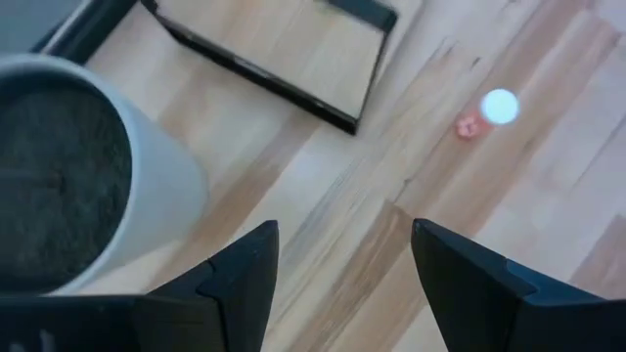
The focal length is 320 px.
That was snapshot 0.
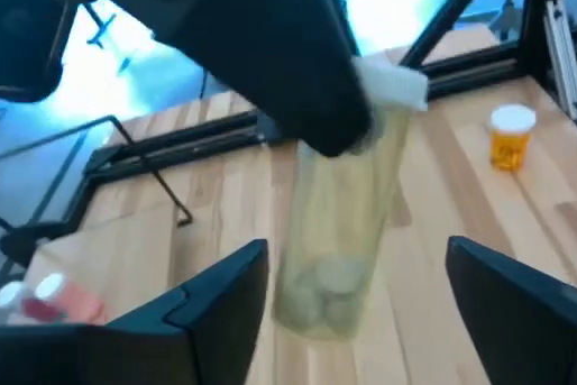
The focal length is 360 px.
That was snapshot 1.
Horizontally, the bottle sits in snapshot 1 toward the left.
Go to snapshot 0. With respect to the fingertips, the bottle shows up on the right side of the frame.
